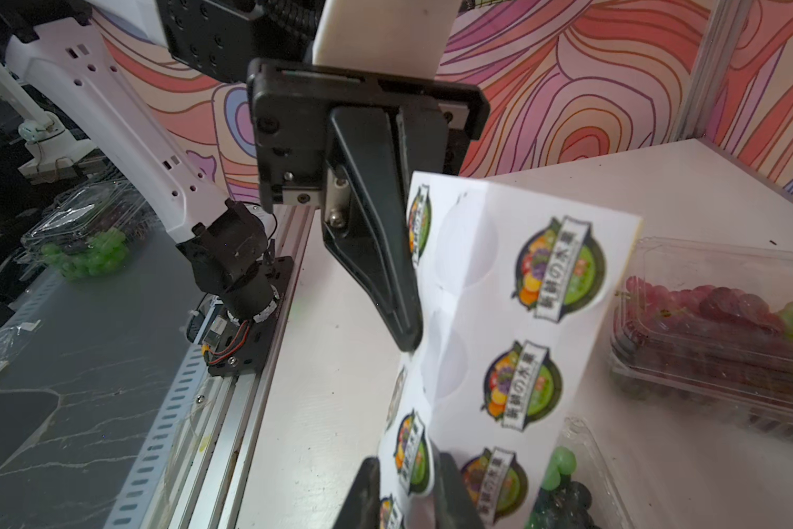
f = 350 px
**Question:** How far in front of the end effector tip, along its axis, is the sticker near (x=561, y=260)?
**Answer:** 0.8 centimetres

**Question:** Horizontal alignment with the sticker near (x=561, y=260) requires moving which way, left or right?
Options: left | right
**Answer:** right

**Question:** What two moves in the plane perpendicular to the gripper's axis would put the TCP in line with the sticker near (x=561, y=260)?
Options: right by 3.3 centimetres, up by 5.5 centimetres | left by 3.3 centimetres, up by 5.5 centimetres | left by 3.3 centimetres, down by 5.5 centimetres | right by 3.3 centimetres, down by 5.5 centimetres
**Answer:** right by 3.3 centimetres, up by 5.5 centimetres

